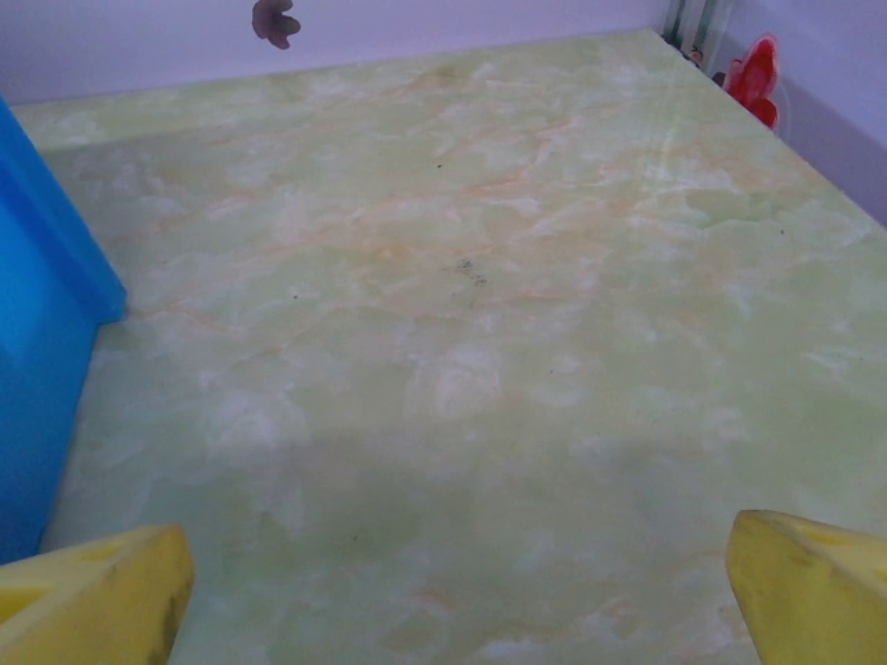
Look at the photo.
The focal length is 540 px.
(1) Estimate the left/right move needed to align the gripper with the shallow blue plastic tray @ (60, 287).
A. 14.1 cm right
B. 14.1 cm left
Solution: B. 14.1 cm left
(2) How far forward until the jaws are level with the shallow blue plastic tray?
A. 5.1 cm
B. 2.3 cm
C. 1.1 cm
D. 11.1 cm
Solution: D. 11.1 cm
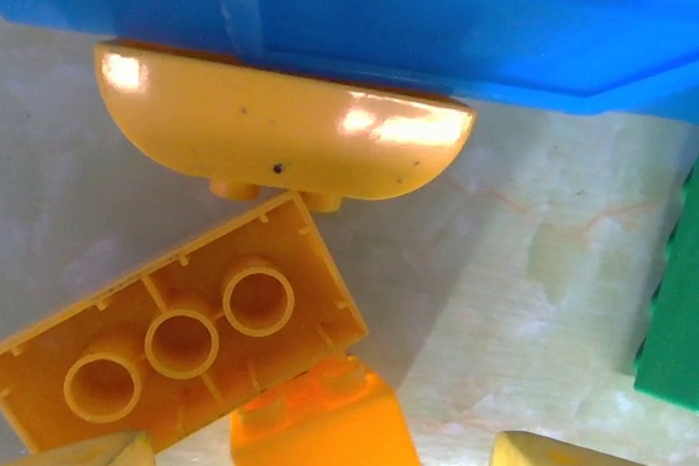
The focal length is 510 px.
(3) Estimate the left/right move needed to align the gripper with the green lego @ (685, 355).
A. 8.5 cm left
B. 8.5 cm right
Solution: B. 8.5 cm right
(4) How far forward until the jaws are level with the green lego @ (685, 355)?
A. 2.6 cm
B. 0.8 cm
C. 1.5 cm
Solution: A. 2.6 cm
